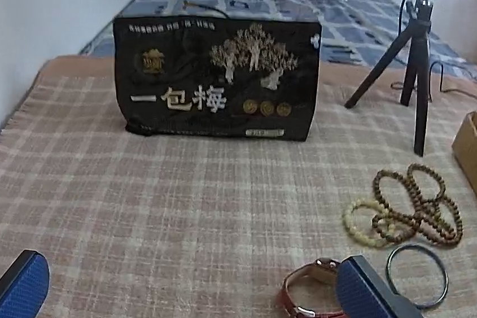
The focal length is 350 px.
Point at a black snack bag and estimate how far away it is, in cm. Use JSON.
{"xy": [214, 77], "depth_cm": 39.5}
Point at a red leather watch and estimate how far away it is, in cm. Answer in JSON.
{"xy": [323, 270], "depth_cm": 26.0}
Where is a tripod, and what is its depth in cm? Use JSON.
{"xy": [414, 36], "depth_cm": 36.7}
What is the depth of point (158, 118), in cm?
42.3
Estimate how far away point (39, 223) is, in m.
0.323
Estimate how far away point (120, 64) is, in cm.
39.0
